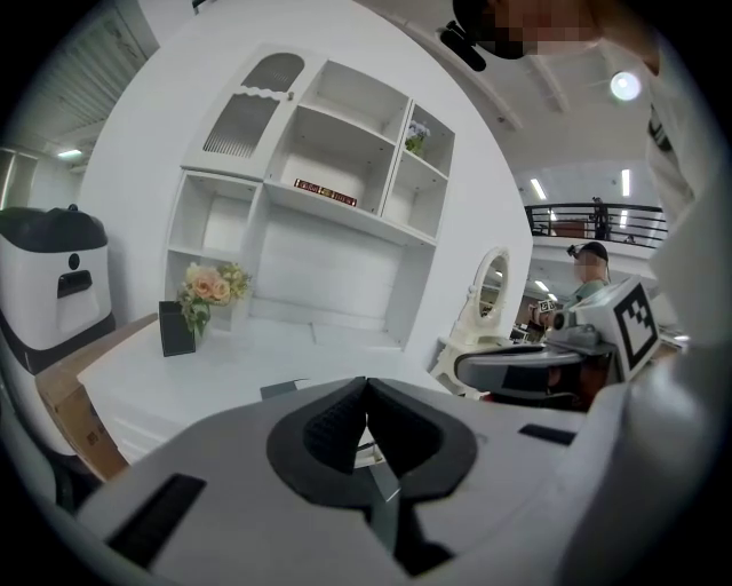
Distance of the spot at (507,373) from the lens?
Approximately 10.4 cm.
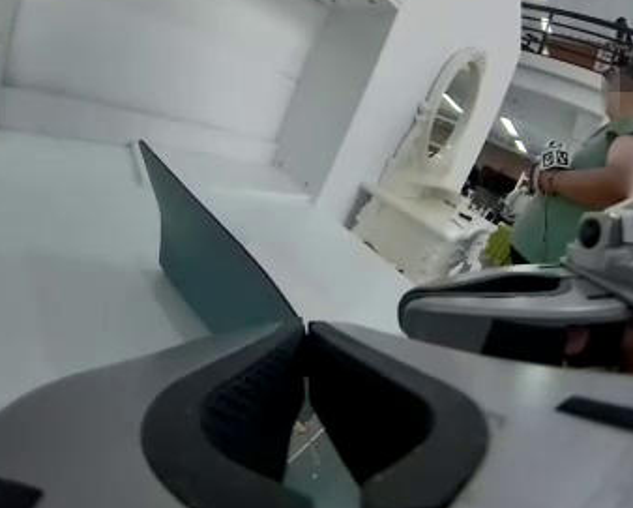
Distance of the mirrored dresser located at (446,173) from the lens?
Approximately 163.2 cm.
